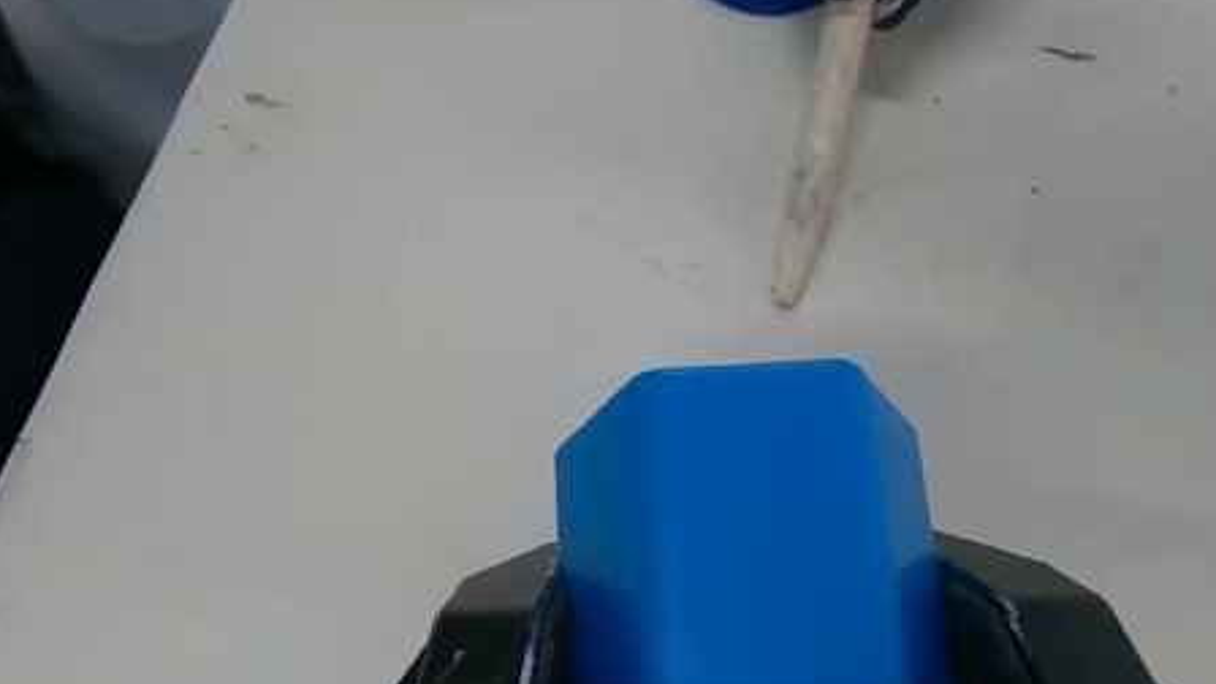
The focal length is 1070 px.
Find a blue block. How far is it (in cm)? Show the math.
Pixel: (747, 571)
Edges: (565, 590), (939, 564)
Span in pixels = sqrt((939 - 565)^2 + (590 - 564)^2) = 375 px
True span: about 3.0 cm
Depth = focal length * true span / span in pixels = 1070 * 3.0 / 375 = 8.6 cm
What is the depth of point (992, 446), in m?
0.105
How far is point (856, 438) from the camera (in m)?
0.083
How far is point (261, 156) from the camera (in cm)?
12.3
